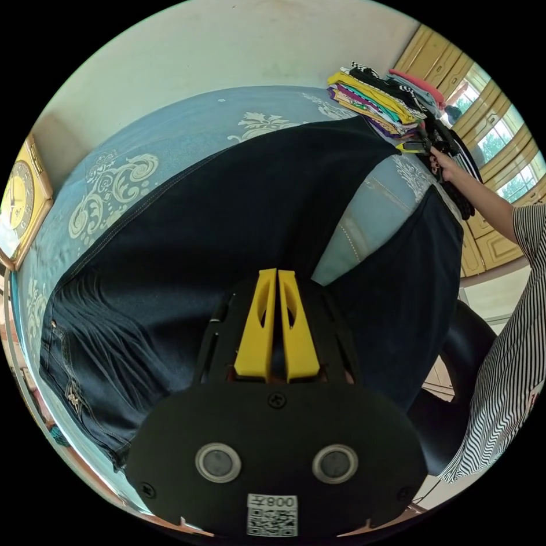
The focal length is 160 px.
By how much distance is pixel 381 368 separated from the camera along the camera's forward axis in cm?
21.2

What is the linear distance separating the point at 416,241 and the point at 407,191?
22.0 centimetres

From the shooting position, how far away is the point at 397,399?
195 millimetres

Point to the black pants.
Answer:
[228, 226]

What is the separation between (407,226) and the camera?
310mm

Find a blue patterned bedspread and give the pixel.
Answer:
(171, 134)

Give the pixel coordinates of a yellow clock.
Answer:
(14, 206)

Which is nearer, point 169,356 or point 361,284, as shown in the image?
point 169,356

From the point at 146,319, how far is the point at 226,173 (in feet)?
0.960

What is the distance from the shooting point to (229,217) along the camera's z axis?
260 millimetres

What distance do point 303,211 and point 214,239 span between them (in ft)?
0.567

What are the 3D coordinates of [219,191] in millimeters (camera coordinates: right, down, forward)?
(-99, -148, 269)

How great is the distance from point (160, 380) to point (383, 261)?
0.415m

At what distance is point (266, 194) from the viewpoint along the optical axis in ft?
0.946

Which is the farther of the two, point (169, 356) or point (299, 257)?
point (299, 257)

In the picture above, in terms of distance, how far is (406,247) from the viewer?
28.6 centimetres

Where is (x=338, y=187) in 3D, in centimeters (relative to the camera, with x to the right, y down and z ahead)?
(14.5, -19.2, 31.9)

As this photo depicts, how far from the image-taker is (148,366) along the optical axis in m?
0.164

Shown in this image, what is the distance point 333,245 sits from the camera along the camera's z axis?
272mm
